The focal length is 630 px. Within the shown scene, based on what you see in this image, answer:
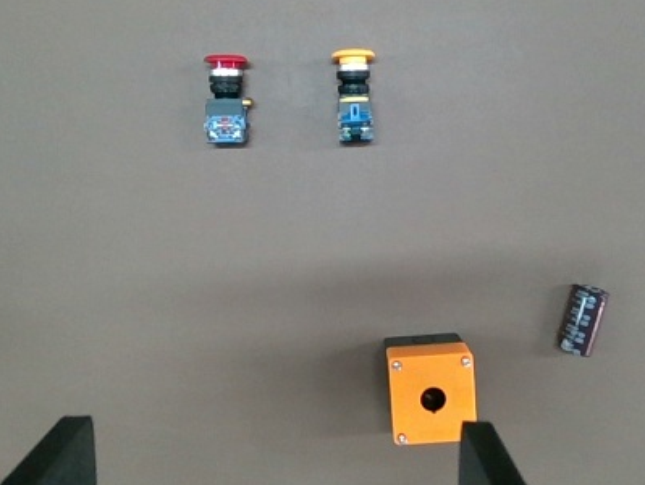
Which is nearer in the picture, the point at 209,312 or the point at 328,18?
the point at 328,18

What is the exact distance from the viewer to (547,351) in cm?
59.8

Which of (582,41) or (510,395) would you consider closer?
(582,41)

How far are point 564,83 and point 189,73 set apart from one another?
34.4 centimetres

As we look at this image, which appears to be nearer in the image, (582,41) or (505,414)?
(582,41)

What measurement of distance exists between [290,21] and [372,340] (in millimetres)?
307

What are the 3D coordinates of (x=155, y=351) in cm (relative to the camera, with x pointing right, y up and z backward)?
(-16.1, -10.5, -61.1)

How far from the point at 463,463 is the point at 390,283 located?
0.451m

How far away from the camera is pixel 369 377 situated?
60.8cm

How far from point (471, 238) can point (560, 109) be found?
0.470 feet

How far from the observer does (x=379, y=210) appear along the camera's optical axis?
584mm

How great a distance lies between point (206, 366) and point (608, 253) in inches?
15.59

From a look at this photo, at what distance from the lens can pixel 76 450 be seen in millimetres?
143

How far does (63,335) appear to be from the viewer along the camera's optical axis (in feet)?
2.007

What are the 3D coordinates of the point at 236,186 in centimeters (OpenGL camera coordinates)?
(-8.0, 5.2, -58.5)

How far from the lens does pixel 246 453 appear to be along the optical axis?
0.623 metres

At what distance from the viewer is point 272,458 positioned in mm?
622

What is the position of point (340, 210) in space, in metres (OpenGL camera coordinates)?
(0.017, 0.030, -0.585)

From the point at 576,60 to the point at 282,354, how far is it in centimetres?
38.7

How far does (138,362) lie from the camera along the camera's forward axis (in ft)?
2.011

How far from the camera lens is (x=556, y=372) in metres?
0.601
